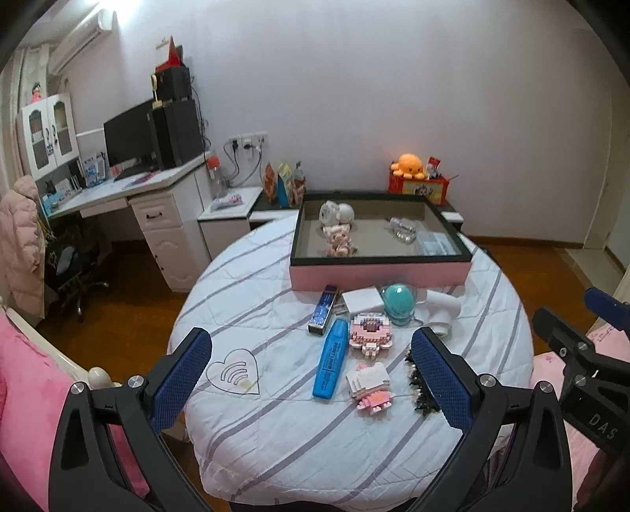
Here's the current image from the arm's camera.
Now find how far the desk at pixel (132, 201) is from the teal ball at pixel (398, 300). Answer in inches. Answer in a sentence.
The 3D distance between the teal ball at pixel (398, 300) and the desk at pixel (132, 201) comes to 50.7 inches.
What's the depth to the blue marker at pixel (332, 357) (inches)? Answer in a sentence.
The distance between the lens and the blue marker at pixel (332, 357) is 10.0 inches.
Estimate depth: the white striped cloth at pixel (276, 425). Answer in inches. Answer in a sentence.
The camera is separated from the white striped cloth at pixel (276, 425) by 7.9 inches.
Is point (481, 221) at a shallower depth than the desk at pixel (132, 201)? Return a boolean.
False
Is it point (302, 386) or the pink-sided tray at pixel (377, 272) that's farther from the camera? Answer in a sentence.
Comparing the pink-sided tray at pixel (377, 272) and point (302, 386), the more distant object is the pink-sided tray at pixel (377, 272).
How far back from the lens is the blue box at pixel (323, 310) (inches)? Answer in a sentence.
From where the picture was taken, the blue box at pixel (323, 310) is about 12.2 inches away.
